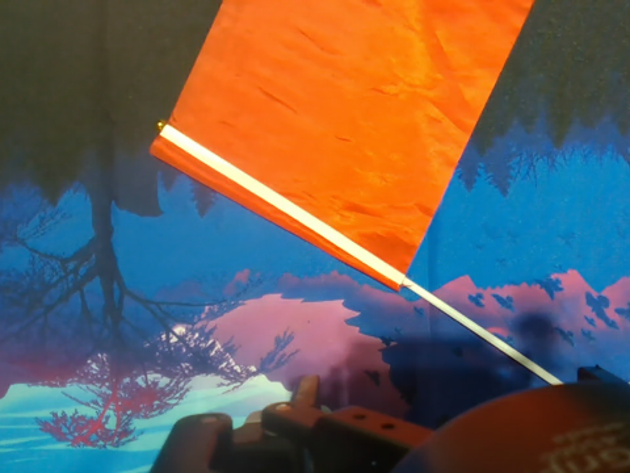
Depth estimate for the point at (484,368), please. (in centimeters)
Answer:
42.0cm
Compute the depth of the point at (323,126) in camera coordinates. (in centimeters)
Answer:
42.2cm
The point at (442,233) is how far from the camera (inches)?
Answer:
16.5in
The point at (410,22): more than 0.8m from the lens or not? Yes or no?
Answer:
no
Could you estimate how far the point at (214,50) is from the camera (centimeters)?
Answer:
42.4cm
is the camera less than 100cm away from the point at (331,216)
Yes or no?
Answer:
yes
